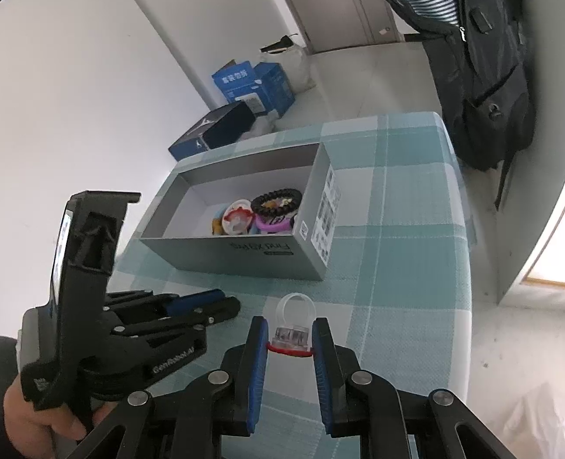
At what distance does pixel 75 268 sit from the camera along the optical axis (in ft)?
0.302

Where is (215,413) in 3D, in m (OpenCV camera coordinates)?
(-0.020, 0.052, 0.061)

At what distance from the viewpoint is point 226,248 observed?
0.670 feet

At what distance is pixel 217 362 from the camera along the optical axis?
19.9 centimetres

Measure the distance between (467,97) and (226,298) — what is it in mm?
438

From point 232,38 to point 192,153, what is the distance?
0.972 meters

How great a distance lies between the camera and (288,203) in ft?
0.852

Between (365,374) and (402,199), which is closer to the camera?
(365,374)

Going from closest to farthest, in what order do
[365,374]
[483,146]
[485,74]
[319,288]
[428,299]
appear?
[365,374] < [428,299] < [319,288] < [485,74] < [483,146]

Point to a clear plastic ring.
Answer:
(292, 322)

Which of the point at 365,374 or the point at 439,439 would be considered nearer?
the point at 439,439

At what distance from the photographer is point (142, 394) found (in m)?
0.062

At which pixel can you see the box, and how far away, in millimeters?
(240, 254), 207 millimeters

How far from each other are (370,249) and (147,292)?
0.625ft

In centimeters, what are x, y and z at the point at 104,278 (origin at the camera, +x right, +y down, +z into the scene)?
(-8.3, 2.1, 10.4)

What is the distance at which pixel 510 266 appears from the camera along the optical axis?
0.401 metres

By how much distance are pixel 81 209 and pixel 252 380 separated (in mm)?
99

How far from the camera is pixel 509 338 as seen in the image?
399mm

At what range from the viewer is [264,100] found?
4.351 feet
